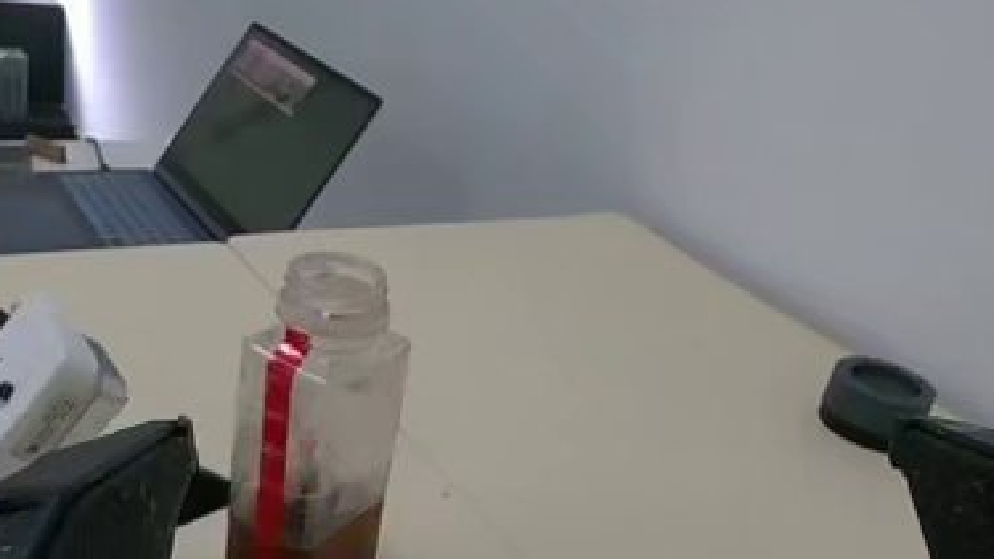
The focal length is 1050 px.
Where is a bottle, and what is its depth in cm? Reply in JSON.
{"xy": [322, 396], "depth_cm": 35.2}
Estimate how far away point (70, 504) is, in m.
0.076
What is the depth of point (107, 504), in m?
0.080
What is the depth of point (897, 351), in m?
0.728
